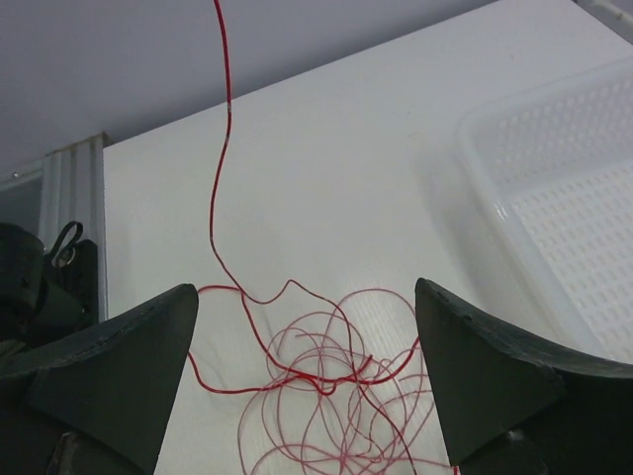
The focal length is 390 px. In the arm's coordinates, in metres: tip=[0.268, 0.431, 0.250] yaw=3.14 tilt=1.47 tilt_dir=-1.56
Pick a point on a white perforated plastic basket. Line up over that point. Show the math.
White perforated plastic basket: at (548, 150)
Going straight down, the gripper lands at: (353, 406)
Offset right in the picture ≈ 0.205 m
Offset up in the picture ≈ 0.209 m
Picture right, in the arm's axes = (cos(yaw), sin(yaw)) = (cos(3.14), sin(3.14)) = (-1.000, 0.002)
Picture up, in the arm's axes = (-sin(yaw), cos(yaw)) = (-0.002, -1.000)
Move = offset right × picture right + offset up × picture up = 0.205 × (-1.000, 0.002) + 0.209 × (-0.002, -1.000) = (-0.205, -0.209) m
New position = tip + move = (0.268, 0.431) + (-0.205, -0.209) = (0.063, 0.222) m
Length of the move = √((-0.205)² + (-0.209)²) = 0.293 m
Lined up already (within 0.02 m)? 0.293 ≥ 0.02, so no
